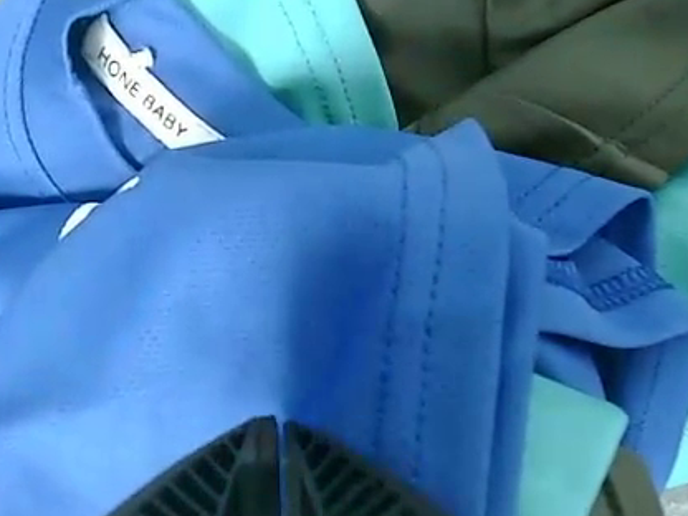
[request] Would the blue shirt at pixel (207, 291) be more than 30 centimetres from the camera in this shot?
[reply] No.
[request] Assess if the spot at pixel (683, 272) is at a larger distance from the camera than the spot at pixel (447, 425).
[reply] Yes.
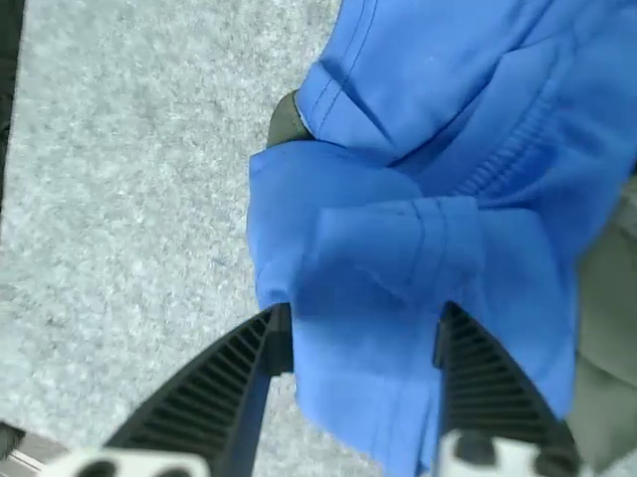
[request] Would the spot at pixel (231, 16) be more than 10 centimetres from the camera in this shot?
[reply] Yes.
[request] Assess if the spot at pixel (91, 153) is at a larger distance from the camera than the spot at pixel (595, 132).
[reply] Yes.
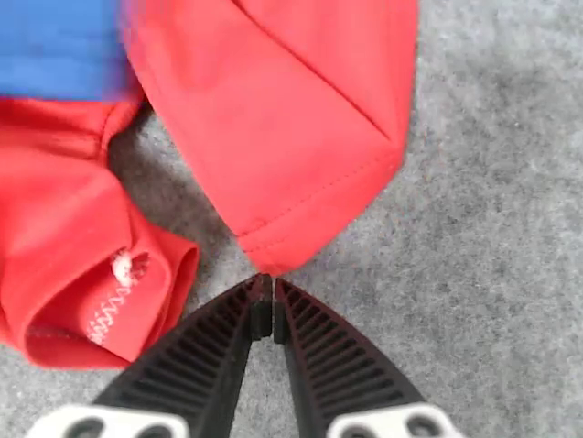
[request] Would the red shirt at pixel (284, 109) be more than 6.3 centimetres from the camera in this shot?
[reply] Yes.
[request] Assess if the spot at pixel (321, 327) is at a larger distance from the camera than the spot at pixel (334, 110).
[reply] No.
